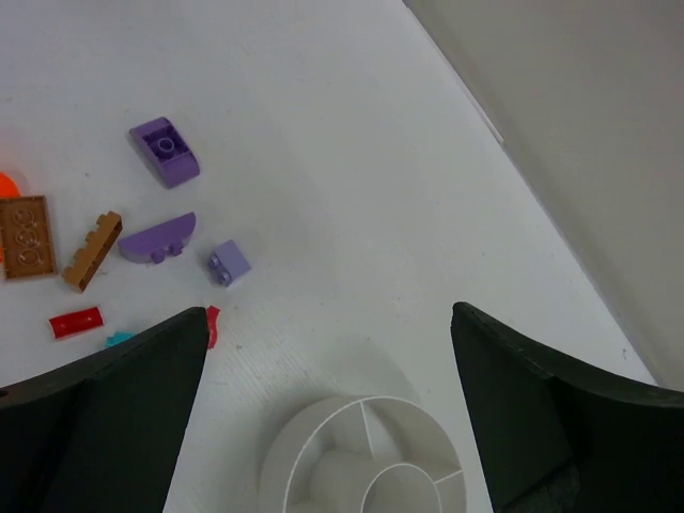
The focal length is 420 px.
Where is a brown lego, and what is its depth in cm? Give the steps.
Location: (89, 257)
Opposite edges: (70, 285), (118, 214)
Span in the image = sqrt((118 - 70)^2 + (285 - 214)^2) = 86 px
Real span: about 6.3 cm
Distance = focal length * real span / span in the image = 420 * 6.3 / 86 = 30.8 cm
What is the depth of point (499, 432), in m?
0.103
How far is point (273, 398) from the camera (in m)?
0.373
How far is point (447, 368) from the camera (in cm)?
46.0
